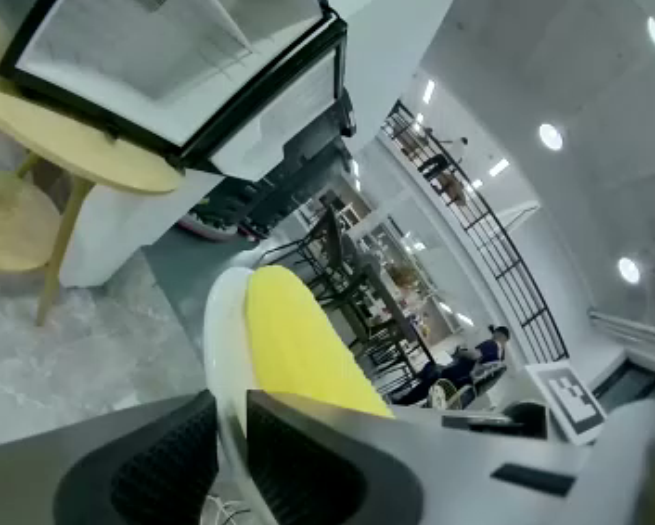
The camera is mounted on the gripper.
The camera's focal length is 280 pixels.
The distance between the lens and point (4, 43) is 14 centimeters.
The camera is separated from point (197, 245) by 132 centimeters.
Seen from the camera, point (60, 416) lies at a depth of 51 centimeters.
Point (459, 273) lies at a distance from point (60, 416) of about 650 centimeters.
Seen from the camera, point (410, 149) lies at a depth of 591 centimeters.
